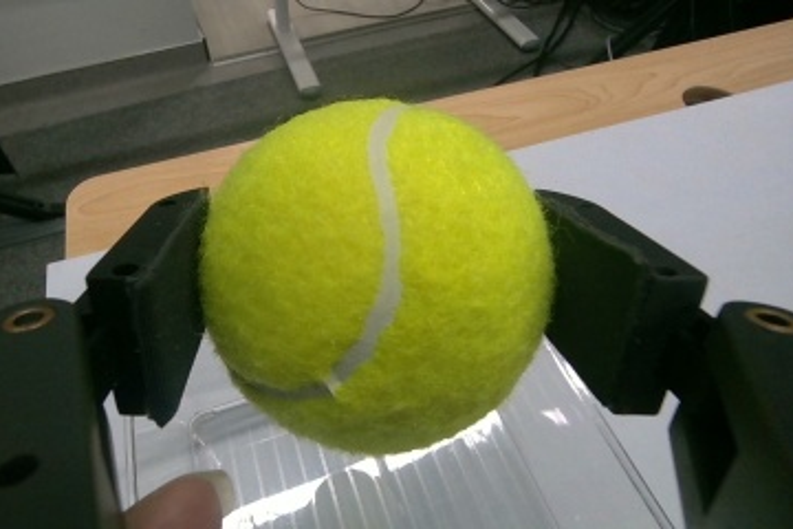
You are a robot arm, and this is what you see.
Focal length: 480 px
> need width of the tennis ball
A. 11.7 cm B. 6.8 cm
B
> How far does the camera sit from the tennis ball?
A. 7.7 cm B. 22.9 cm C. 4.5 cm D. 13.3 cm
A
